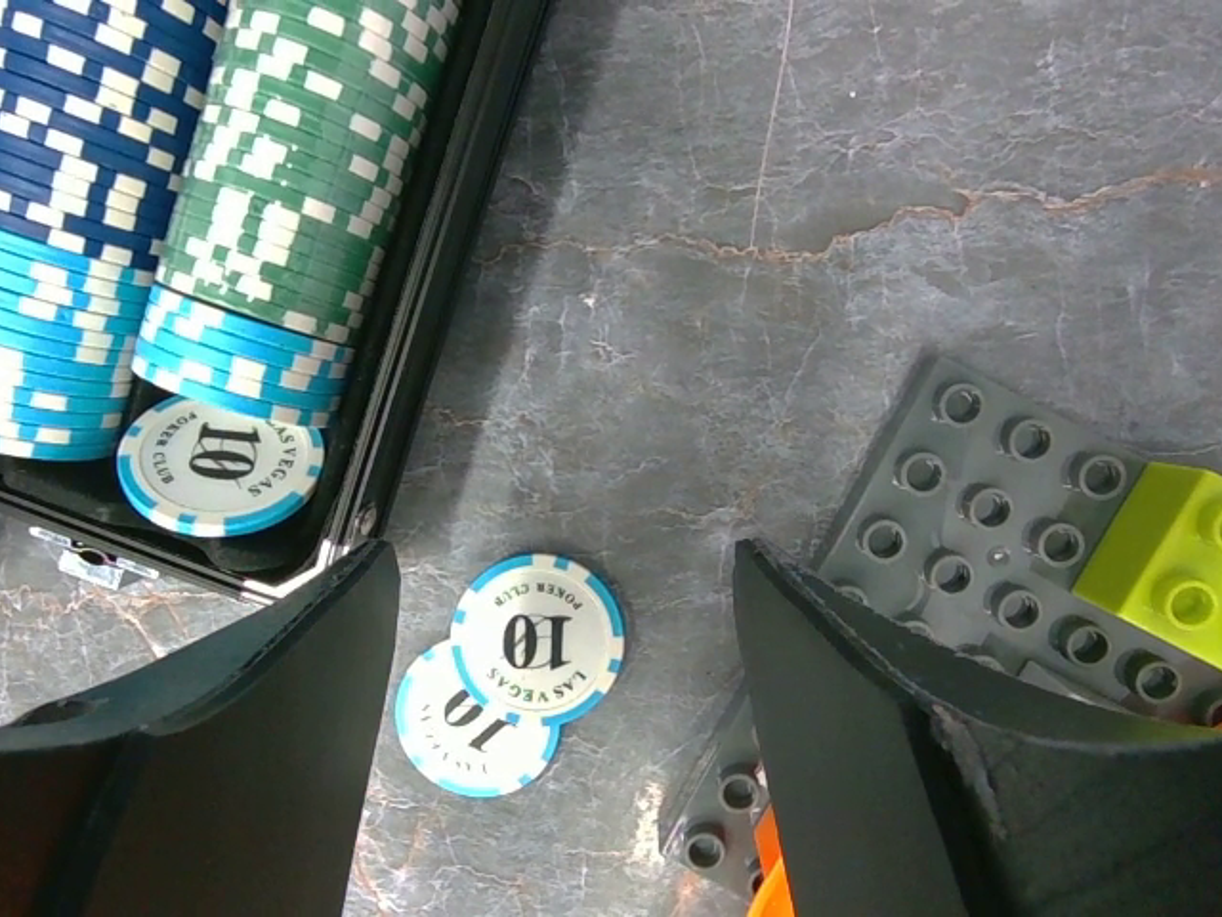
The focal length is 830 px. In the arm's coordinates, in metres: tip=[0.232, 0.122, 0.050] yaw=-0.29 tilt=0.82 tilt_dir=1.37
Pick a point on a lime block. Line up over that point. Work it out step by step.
Lime block: at (1219, 575)
Going straight down, the gripper lands at: (585, 522)
Offset right in the picture ≈ 0.119 m
Offset up in the picture ≈ -0.005 m
Picture right, in the arm's axes = (cos(yaw), sin(yaw)) = (cos(-0.29), sin(-0.29)) = (0.958, -0.286)
Picture up, in the arm's axes = (-sin(yaw), cos(yaw)) = (0.286, 0.958)
Move = offset right * picture right + offset up * picture up = 0.119 * (0.958, -0.286) + (-0.005) * (0.286, 0.958) = (0.113, -0.039) m
Target = tip + move = (0.232, 0.122) + (0.113, -0.039) = (0.345, 0.083) m
Distance to move = sqrt(0.113^2 + (-0.039)^2) = 0.120 m
Lined up already (within 0.02 m)? 0.120 >= 0.02, so no
